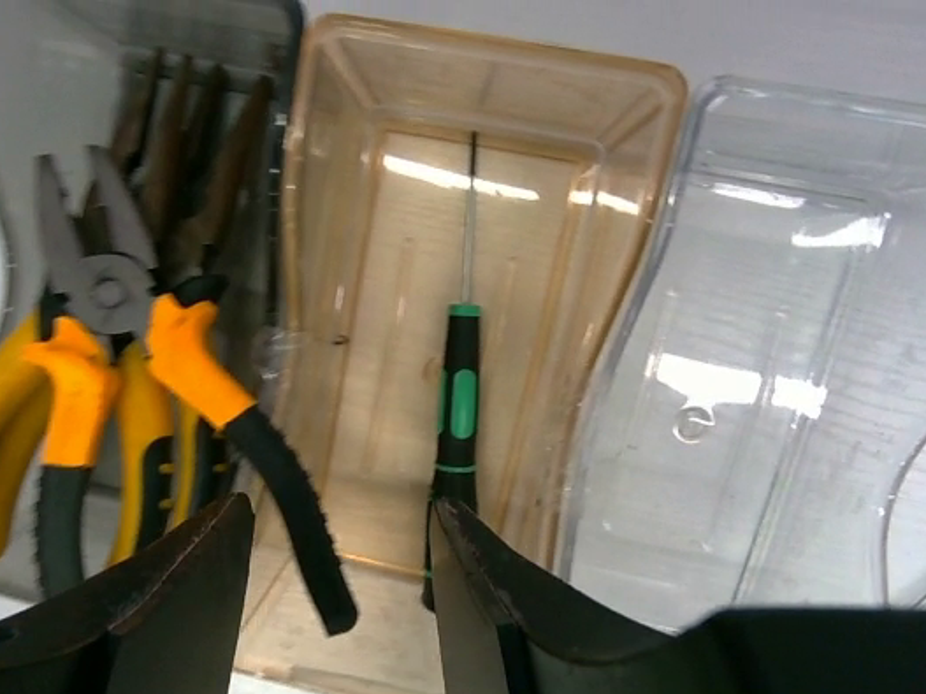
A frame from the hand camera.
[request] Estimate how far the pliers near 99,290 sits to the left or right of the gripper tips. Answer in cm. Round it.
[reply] Maybe 6 cm left.
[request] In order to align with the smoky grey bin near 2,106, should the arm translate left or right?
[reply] Left.
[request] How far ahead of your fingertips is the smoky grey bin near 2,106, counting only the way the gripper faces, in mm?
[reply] 141 mm from the fingertips.
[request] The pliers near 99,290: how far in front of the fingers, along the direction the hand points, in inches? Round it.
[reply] About 2 in, forward only.
